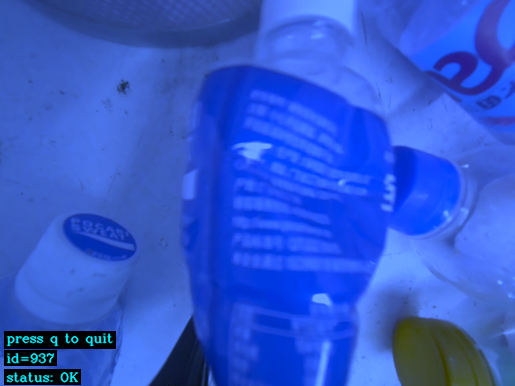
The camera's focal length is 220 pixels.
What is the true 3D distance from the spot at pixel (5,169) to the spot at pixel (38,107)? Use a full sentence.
The spot at pixel (5,169) and the spot at pixel (38,107) sit about 3.2 centimeters from each other.
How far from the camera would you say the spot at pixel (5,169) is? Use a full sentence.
In this image, the depth of the spot at pixel (5,169) is roughly 9.4 centimeters.
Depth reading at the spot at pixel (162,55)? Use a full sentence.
The spot at pixel (162,55) has a depth from the camera of 9.6 centimeters.
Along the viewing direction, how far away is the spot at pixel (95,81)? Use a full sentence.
Along the camera's viewing axis, the spot at pixel (95,81) is 9.4 centimeters out.
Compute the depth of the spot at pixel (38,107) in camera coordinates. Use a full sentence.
The camera sees the spot at pixel (38,107) at a depth of 9.2 centimeters.
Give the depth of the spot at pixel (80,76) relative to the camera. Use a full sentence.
From where the picture was taken, the spot at pixel (80,76) is about 9.3 centimeters away.
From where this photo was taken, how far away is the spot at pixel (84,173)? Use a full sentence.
The estimated depth of the spot at pixel (84,173) from the camera is 9.9 centimeters.
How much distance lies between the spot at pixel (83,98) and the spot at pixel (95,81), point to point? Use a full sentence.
The real-world distance between the spot at pixel (83,98) and the spot at pixel (95,81) is approximately 0.9 centimeters.
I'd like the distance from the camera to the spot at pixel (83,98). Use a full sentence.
Looking through the camera, the spot at pixel (83,98) is about 9.4 centimeters away.
